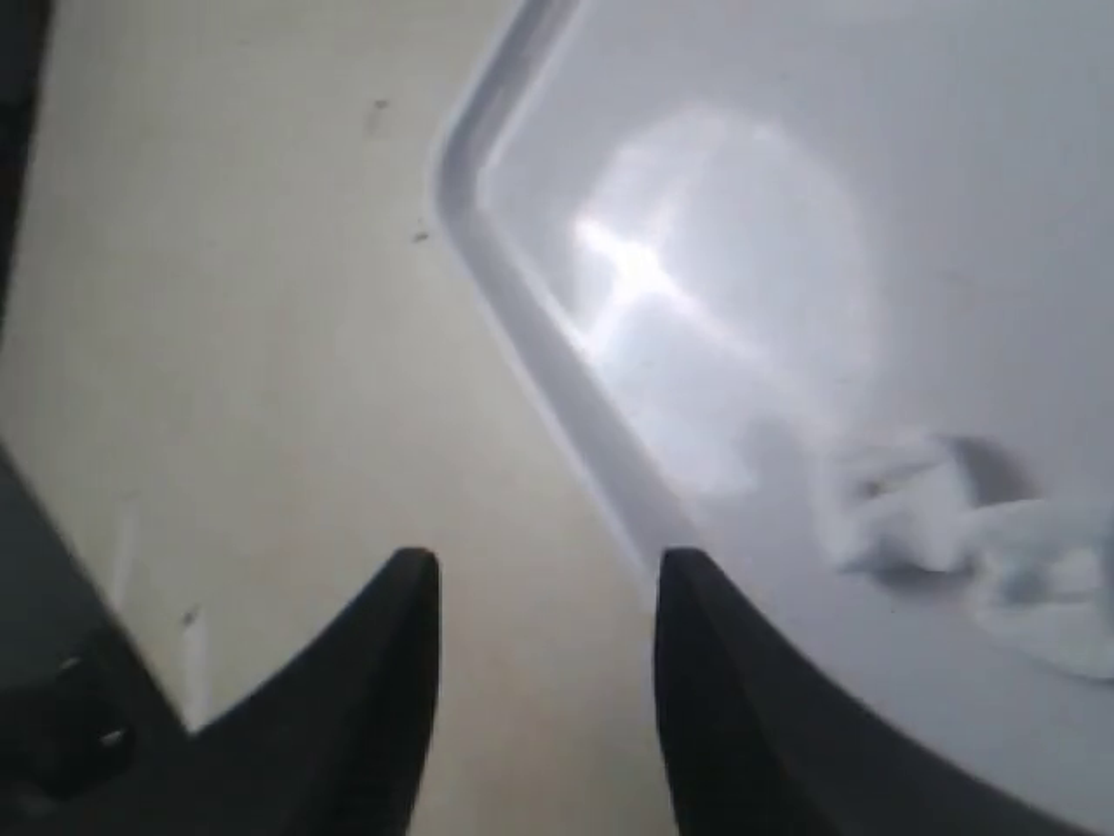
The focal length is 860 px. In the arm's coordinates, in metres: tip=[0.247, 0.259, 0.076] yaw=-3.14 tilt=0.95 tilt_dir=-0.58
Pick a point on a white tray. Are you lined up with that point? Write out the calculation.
White tray: at (756, 230)
Going straight down, the gripper lands at: (857, 573)
Error right in the image ≈ -0.024 m
Error up in the image ≈ 0.077 m
Image right, in the arm's axes = (cos(yaw), sin(yaw)) = (cos(-3.14), sin(-3.14)) = (-1.000, -0.002)
Image up, in the arm's axes = (-sin(yaw), cos(yaw)) = (0.002, -1.000)
Move = error right × image right + error up × image up = -0.024 × (-1.000, -0.002) + 0.077 × (0.002, -1.000) = (0.024, -0.077) m
Goal = tip + move = (0.247, 0.259) + (0.024, -0.077) = (0.271, 0.182) m
Distance to move = √(0.024² + (-0.077)²) = 0.081 m
Lined up (within 0.02 m)? 0.081 ≥ 0.02, so no
